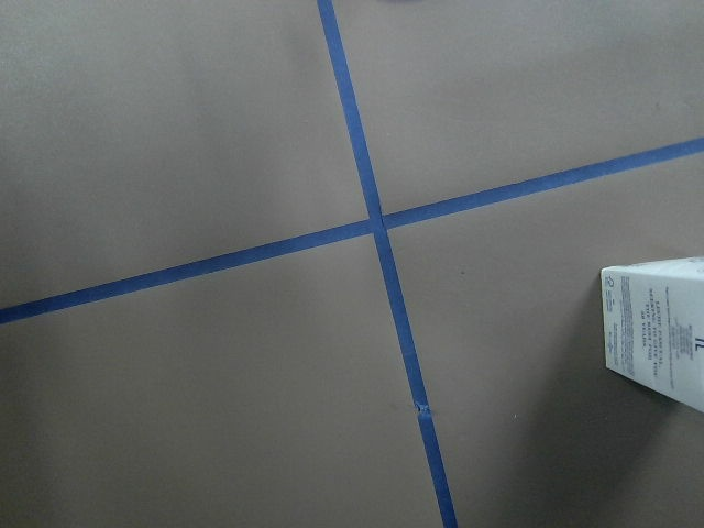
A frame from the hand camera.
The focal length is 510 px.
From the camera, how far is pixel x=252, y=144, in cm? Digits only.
35
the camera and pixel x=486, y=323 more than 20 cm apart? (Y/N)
Y
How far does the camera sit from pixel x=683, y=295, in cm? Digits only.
27
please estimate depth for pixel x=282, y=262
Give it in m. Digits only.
0.35
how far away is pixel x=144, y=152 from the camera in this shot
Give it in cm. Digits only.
35
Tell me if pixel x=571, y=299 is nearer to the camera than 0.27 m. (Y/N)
N
